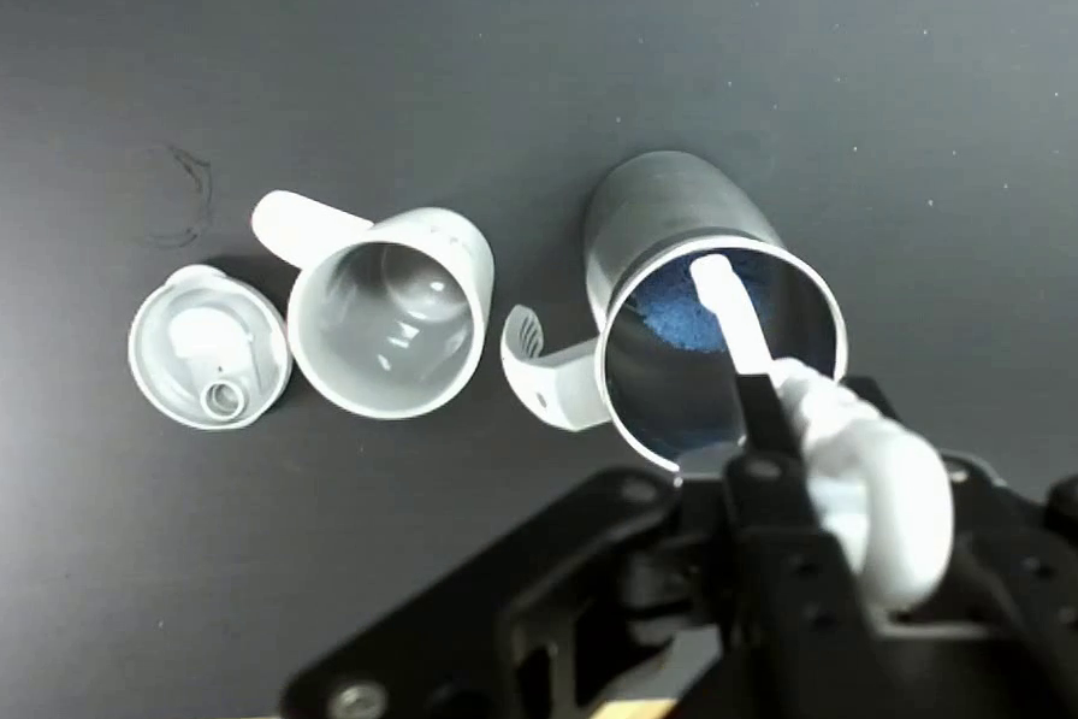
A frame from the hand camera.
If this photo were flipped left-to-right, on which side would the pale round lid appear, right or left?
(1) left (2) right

2

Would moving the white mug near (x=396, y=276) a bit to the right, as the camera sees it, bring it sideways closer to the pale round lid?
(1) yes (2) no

2

